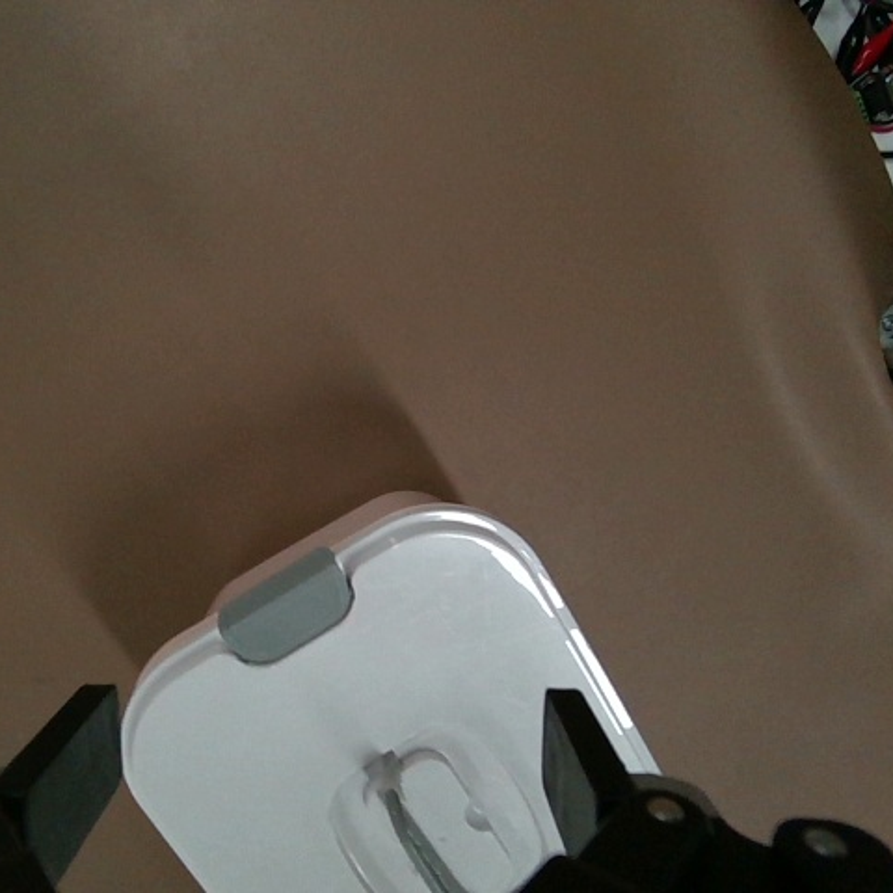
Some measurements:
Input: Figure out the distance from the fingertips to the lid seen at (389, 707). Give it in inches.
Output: about 8.5 in
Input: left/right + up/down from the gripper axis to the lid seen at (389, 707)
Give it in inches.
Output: right 0.7 in / down 3.4 in
